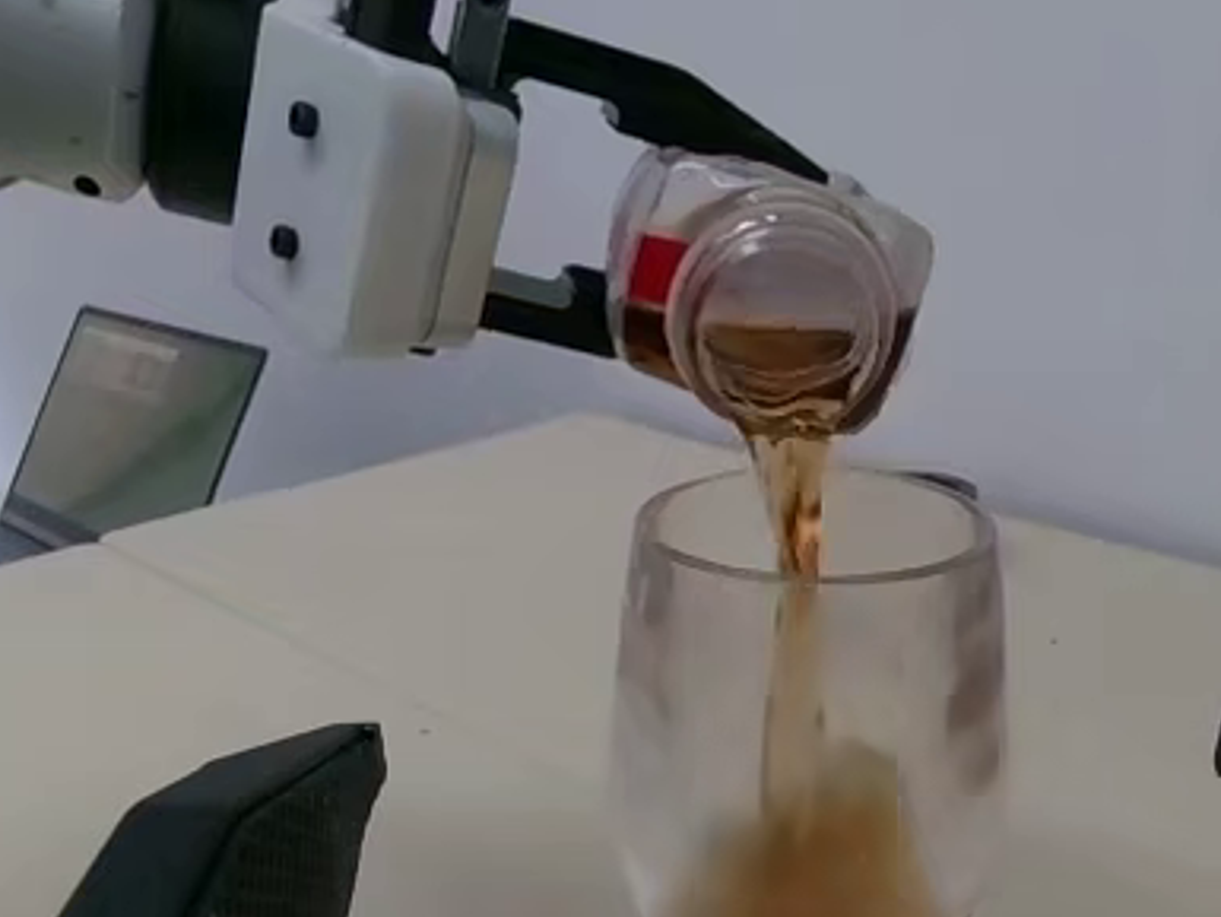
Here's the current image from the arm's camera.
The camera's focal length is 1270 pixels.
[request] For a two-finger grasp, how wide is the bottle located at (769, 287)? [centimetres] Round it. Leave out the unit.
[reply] 5
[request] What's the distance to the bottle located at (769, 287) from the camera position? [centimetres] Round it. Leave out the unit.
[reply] 20
